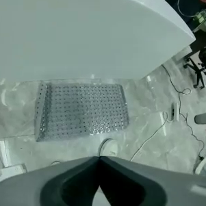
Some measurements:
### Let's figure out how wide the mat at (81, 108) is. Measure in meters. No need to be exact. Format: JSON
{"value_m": 0.36}

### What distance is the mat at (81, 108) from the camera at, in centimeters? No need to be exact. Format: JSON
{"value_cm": 67}

